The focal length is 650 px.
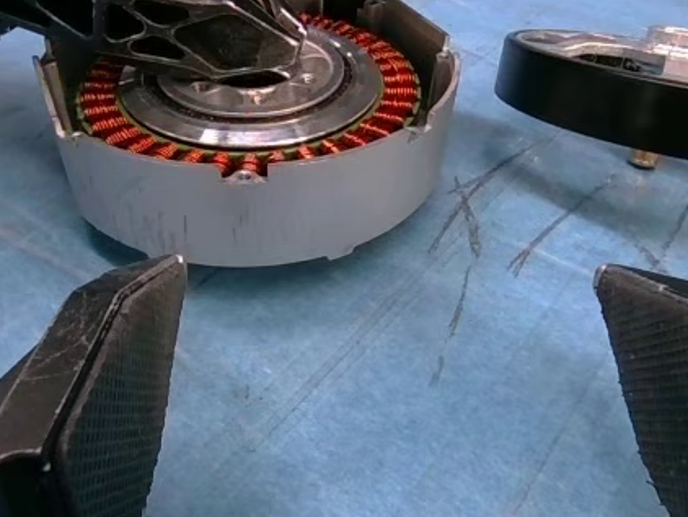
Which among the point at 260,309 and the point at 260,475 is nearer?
the point at 260,475

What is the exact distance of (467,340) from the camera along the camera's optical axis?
12.7 centimetres

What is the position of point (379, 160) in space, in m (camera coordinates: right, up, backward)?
(0.007, 0.019, -0.122)

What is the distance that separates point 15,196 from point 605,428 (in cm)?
13.8

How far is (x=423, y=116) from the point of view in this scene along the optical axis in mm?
151

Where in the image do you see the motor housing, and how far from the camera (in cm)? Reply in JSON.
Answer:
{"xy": [248, 176], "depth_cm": 11.6}

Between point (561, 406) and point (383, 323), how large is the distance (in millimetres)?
35

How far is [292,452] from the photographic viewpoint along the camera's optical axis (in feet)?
0.355

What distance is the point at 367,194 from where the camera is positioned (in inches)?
4.94

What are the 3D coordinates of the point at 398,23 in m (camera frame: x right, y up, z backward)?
(0.014, 0.061, -0.165)

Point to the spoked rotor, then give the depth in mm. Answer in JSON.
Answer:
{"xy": [674, 93], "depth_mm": 140}

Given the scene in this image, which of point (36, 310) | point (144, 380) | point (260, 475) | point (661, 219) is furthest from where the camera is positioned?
point (661, 219)

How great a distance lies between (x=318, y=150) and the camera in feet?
0.428

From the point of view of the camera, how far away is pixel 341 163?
11.7 cm

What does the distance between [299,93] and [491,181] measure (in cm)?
5.6

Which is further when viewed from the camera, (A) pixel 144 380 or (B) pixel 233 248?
(B) pixel 233 248

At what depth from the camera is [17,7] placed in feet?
0.412

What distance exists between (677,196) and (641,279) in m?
0.082

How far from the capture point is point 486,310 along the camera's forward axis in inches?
5.22
